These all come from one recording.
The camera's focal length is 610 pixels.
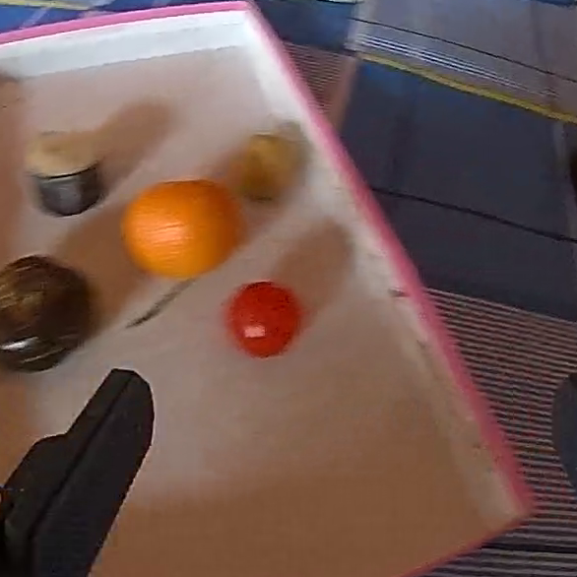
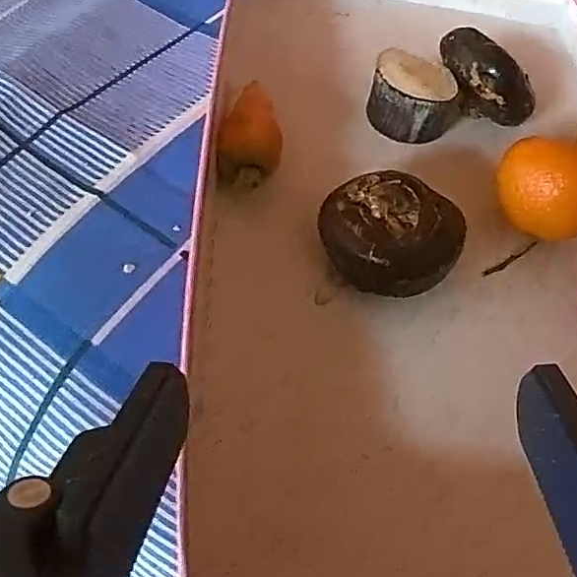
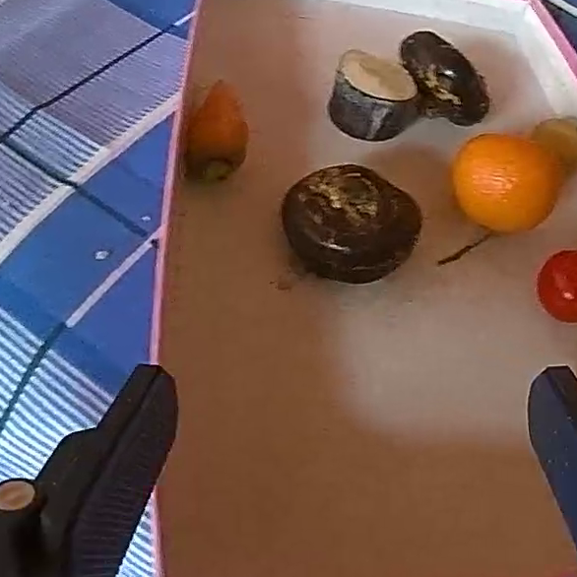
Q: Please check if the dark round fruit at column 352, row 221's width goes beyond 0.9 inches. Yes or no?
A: Yes.
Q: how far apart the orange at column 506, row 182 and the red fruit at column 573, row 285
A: 1.7 inches.
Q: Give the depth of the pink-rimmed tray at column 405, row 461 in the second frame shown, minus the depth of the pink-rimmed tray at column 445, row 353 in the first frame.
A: -1.3 inches.
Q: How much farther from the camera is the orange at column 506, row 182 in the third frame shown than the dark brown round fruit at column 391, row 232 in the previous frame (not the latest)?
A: 1.3 inches.
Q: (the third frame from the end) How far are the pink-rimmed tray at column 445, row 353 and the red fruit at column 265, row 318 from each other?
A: 2.3 inches.
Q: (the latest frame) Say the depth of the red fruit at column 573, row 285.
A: 7.7 inches.
